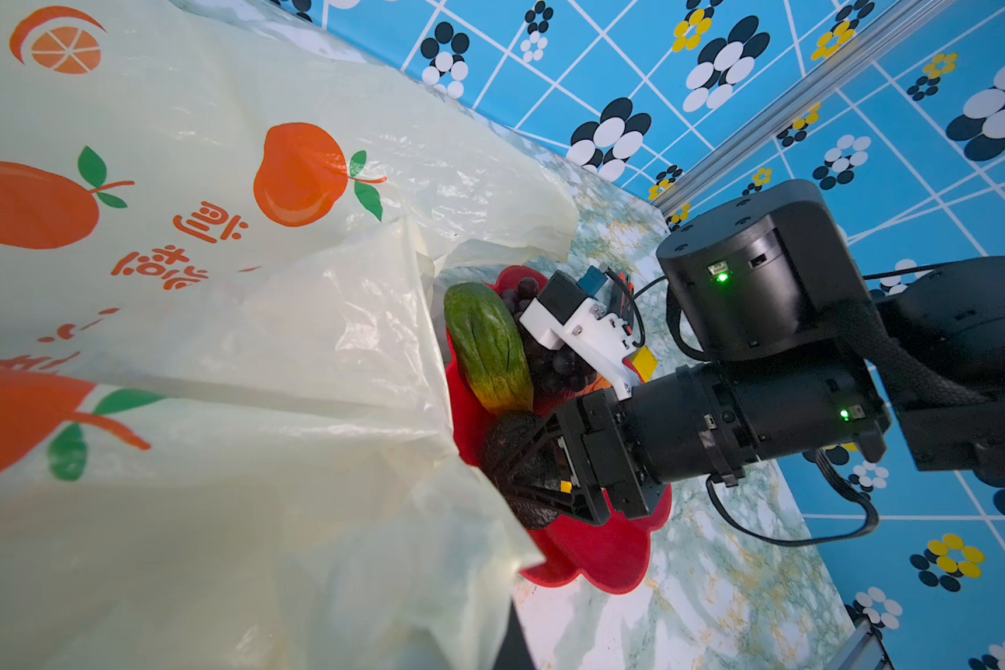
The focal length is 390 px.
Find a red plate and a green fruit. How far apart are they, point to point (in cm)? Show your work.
Red plate: pixel (605, 553), depth ≈ 30.2 cm
Green fruit: pixel (477, 319), depth ≈ 27.6 cm
Gap in the image plane ≈ 19.5 cm
Depth gap = 30.2 - 27.6 = 2.6 cm
Total distance = √(gap in the image plane² + depth gap²) = √(19.5² + 2.6²) = 19.7 cm
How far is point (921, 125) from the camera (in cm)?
57.1
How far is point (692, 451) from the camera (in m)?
0.21
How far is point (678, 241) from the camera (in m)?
0.20
